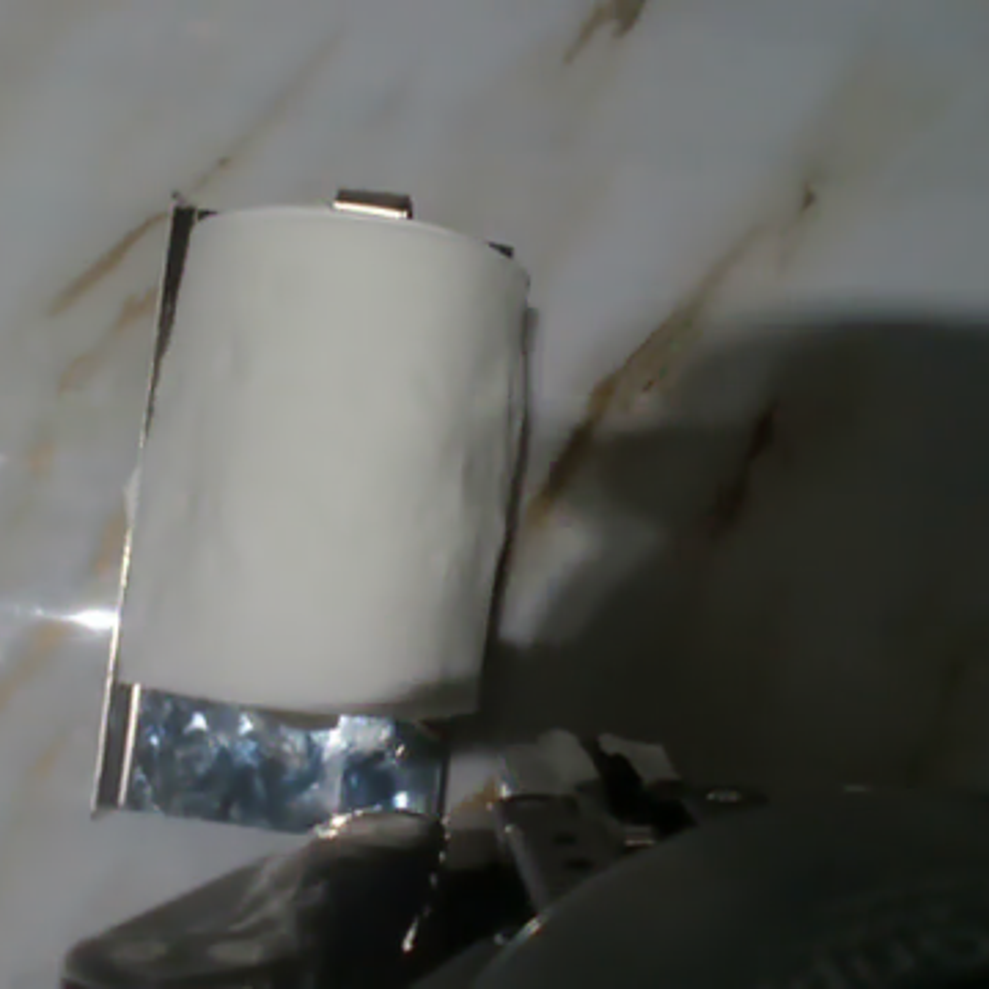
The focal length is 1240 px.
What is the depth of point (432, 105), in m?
0.38
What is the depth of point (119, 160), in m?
0.38
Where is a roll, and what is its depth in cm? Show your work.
Position in the image: (336, 413)
Edge pixels: (294, 709), (364, 214)
Apparent size = √((364 - 294)² + (709 - 214)²) = 500 px
Real size ≈ 10.6 cm
Depth = focal length · real size / apparent size = 1240 · 10.6 / 500 = 26.3 cm
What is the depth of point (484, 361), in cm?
27.9
